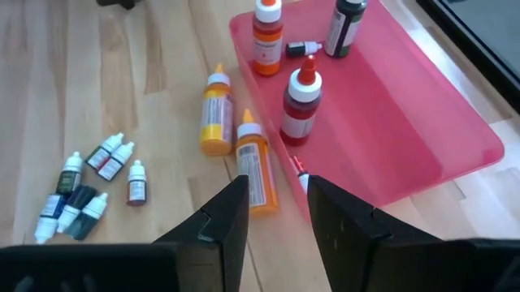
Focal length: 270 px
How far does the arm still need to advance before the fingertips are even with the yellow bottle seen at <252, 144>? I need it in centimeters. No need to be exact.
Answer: 15 cm.
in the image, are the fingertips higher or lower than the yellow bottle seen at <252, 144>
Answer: Lower.
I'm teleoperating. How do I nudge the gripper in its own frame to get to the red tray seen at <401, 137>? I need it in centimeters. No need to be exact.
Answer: 16 cm right; 4 cm down; 20 cm forward.
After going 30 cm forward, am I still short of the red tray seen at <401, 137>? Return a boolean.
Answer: False
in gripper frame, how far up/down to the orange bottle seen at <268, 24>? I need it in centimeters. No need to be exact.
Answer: 8 cm up.
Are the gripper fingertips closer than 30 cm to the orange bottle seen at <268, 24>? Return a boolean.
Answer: True
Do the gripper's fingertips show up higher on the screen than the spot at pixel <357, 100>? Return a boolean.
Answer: False.
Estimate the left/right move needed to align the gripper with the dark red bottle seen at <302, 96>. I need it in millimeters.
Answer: 27 mm right.
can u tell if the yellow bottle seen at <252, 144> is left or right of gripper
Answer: Left.
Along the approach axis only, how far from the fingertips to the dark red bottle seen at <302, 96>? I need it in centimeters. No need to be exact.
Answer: 13 cm.
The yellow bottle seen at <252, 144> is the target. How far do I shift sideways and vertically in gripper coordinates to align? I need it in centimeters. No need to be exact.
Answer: 2 cm left; 4 cm down.
